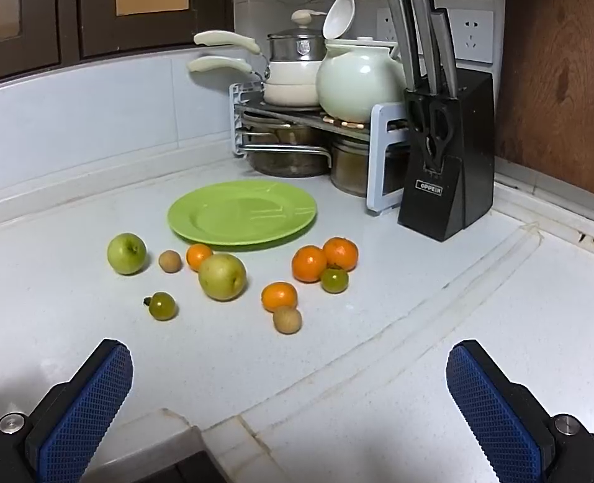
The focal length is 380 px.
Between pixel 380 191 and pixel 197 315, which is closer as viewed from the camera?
pixel 197 315

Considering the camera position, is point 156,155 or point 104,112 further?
point 156,155

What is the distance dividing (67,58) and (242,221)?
497 mm

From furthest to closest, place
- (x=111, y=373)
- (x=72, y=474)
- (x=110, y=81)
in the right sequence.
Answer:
(x=110, y=81)
(x=111, y=373)
(x=72, y=474)

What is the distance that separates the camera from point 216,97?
772 mm

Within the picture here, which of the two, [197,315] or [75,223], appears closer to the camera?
[197,315]

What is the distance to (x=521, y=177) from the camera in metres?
0.56

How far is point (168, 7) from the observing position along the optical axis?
0.69 metres

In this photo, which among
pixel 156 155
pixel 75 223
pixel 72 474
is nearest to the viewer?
pixel 72 474

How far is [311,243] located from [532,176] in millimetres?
383

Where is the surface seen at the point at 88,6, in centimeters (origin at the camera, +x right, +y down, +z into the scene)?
(-41.3, -46.2, 56.9)

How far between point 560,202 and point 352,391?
471mm

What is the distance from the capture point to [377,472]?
228 millimetres

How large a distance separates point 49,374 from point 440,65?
540 millimetres

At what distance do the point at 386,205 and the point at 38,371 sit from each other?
510mm

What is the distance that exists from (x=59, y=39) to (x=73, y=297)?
0.53 m

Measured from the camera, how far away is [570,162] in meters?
0.45

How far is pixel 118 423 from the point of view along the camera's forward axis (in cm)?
25.7

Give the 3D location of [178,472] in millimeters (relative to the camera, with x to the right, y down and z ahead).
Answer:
(-92, 182, 251)

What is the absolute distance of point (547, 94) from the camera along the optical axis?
43.9 centimetres

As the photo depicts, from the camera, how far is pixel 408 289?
1.367ft

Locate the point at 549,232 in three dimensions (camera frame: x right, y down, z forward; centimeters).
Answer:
(40.7, -1.1, 52.0)

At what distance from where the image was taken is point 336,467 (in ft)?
0.77
